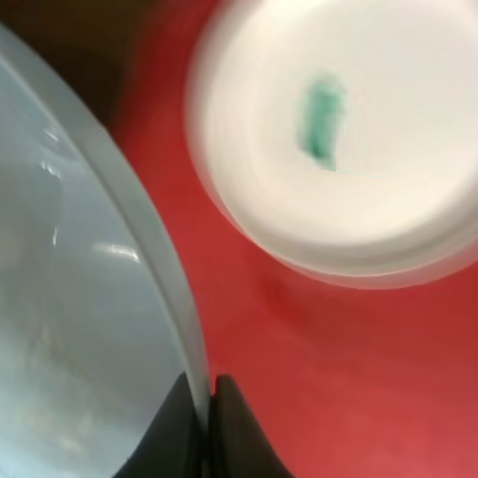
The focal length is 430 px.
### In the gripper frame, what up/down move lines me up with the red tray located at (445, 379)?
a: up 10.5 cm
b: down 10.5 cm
b

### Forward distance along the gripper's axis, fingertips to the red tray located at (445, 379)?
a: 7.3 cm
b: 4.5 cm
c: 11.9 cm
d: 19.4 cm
c

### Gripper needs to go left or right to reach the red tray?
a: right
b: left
a

